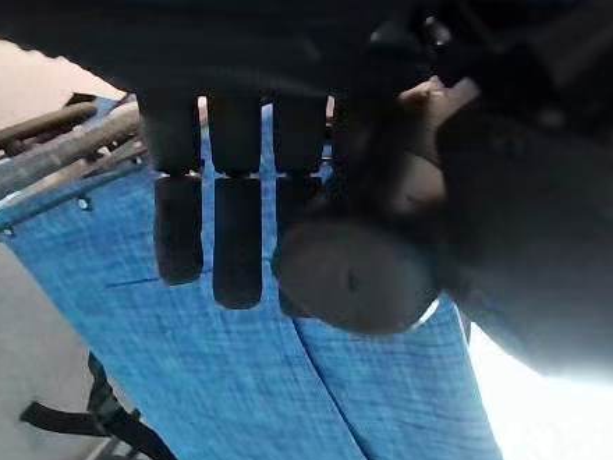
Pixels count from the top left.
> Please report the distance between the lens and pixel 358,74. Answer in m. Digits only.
0.069
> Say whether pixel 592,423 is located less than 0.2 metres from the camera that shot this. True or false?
false
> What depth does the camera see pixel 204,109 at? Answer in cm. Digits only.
11.8
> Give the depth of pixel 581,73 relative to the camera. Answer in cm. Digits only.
5.5
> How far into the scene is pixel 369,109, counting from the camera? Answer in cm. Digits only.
8.7
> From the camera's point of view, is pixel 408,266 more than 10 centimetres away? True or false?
false
